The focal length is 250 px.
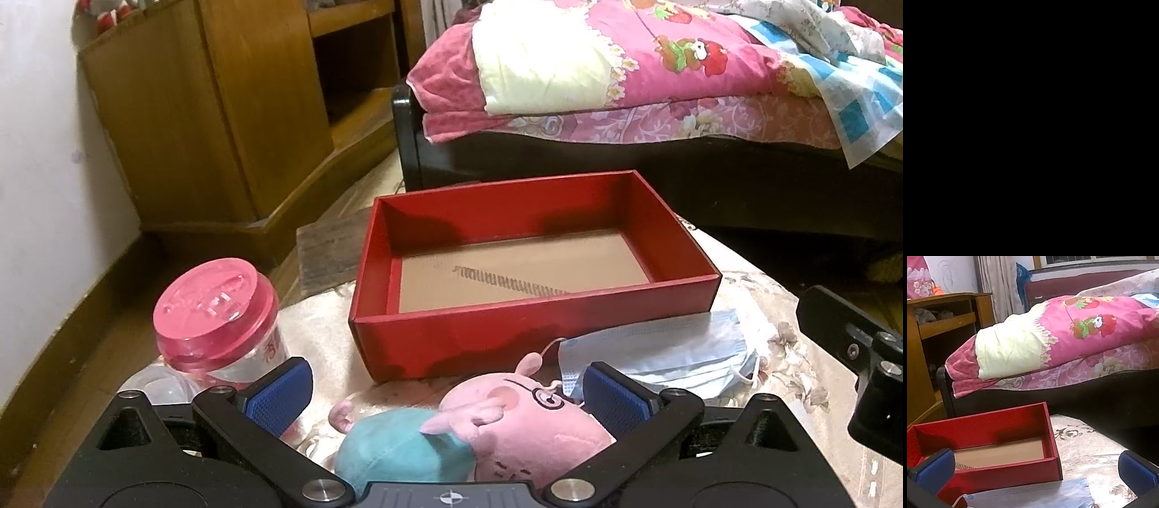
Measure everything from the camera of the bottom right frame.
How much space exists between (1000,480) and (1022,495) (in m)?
0.034

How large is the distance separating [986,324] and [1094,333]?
1.318 meters

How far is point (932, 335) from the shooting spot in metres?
1.149

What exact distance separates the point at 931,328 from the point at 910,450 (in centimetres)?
85.5

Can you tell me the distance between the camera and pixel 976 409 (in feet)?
2.149

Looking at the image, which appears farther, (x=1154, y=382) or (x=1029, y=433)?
(x=1154, y=382)

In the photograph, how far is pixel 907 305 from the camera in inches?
38.19

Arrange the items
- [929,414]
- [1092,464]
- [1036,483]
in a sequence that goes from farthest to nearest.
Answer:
1. [929,414]
2. [1092,464]
3. [1036,483]

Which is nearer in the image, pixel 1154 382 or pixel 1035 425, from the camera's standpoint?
pixel 1035 425

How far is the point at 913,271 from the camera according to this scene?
1503mm

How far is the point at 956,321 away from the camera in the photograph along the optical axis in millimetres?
1364

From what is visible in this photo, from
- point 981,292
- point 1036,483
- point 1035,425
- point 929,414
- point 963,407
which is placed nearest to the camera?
point 1036,483

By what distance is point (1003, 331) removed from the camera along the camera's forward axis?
0.627 metres

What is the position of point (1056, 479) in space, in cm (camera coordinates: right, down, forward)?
(3.1, 12.6, 30.9)

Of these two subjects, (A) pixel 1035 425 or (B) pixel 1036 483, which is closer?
(B) pixel 1036 483

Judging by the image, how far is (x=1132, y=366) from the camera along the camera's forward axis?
56.4 cm

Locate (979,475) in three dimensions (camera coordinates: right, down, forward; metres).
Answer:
(-0.069, 0.120, 0.304)

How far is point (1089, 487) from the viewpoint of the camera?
327 millimetres

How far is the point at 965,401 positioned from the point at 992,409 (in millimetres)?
77

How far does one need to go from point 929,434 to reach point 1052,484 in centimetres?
29.6

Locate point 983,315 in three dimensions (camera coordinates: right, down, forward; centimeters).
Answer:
(-35.0, -46.8, 170.0)

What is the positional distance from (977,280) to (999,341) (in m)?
2.651

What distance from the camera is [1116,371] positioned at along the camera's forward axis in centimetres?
57.5
